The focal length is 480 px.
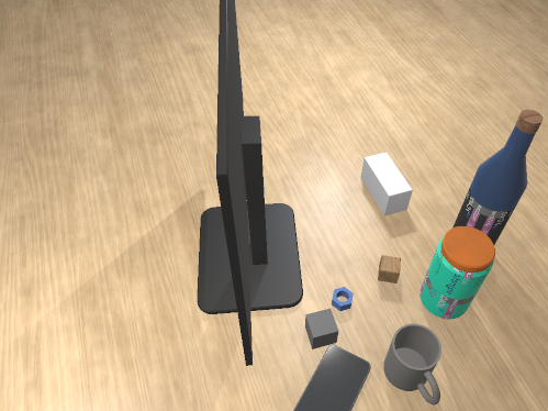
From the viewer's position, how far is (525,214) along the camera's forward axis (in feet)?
2.918

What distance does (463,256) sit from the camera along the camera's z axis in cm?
65.0

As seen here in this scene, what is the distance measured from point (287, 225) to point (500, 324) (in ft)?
1.303

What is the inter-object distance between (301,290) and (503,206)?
0.342 m

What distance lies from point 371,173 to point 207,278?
36.1 cm

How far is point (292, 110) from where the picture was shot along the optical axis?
1.108 meters

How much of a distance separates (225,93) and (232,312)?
1.499ft

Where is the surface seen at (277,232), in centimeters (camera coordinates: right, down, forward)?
(0.7, 4.9, 86.2)

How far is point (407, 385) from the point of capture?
2.163 ft

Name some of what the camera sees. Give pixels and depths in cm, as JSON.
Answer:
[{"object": "mug", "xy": [415, 354], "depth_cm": 70.7}, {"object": "block", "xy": [389, 269], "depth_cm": 77.6}, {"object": "cube", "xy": [321, 329], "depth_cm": 70.3}, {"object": "bottle", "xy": [500, 181], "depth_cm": 67.1}]

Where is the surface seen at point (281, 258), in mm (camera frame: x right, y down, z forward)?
(14, 92, 824)

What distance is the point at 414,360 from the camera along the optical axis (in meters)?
0.701

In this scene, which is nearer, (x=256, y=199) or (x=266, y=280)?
(x=256, y=199)

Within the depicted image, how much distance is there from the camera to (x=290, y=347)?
2.384 feet

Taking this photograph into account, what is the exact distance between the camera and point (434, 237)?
858 mm

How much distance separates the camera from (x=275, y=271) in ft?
2.645
